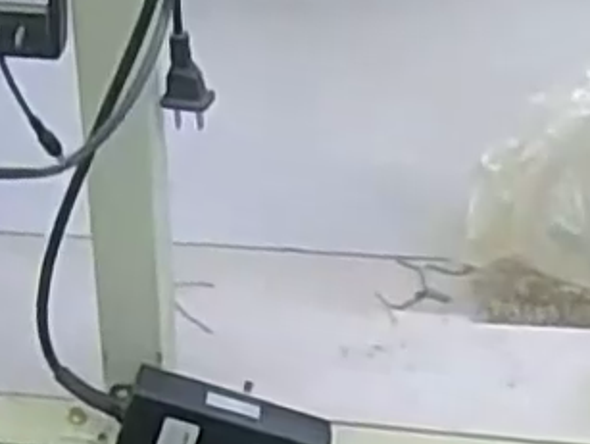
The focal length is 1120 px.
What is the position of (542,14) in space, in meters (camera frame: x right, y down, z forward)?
(0.211, -0.178, 0.999)

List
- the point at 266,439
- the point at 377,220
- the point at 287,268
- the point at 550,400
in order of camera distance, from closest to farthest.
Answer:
the point at 266,439
the point at 550,400
the point at 287,268
the point at 377,220

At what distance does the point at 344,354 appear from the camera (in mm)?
784

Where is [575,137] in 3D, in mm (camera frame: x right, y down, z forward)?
(186, -56, 775)

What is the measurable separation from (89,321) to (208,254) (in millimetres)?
302

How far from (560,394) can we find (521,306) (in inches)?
3.60

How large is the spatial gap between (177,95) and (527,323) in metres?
0.354

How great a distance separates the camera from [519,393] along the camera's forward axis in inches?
29.61

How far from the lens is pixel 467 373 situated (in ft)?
2.532

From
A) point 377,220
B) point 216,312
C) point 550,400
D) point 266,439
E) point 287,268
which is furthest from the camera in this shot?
point 377,220

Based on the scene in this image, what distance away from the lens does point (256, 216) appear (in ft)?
3.109

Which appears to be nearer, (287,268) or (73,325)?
(73,325)

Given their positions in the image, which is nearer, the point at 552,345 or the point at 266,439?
the point at 266,439

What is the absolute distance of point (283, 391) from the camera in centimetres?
73.2

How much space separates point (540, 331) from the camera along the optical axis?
0.814 m

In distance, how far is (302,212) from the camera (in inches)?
38.40

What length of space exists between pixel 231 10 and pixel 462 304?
0.292 m

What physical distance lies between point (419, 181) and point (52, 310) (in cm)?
47.7

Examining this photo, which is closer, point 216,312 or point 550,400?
point 550,400

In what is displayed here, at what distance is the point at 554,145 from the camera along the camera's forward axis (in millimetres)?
773

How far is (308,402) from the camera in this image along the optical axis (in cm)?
71.7

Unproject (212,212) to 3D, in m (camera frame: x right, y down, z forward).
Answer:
(-0.068, -0.008, 0.922)

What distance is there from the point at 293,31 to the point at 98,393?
40.2 cm
